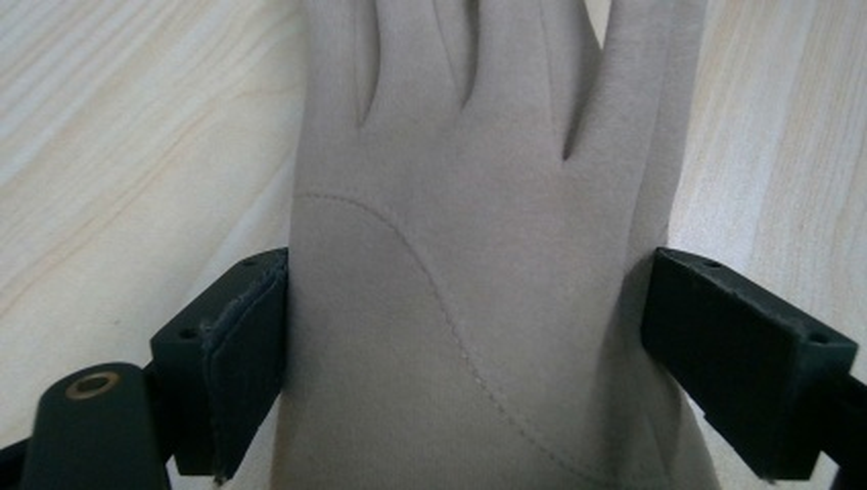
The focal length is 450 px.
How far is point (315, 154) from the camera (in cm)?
10.5
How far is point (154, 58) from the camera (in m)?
0.133
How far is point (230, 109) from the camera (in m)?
0.128
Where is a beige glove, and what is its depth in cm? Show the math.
Position in the image: (491, 152)
Endpoints: (291, 243), (659, 243)
Size in pixels = 659 − 291 = 368 px
True size ≈ 8.0 cm
Distance from the camera = focal length × true size / size in pixels = 450 × 8.0 / 368 = 9.8 cm
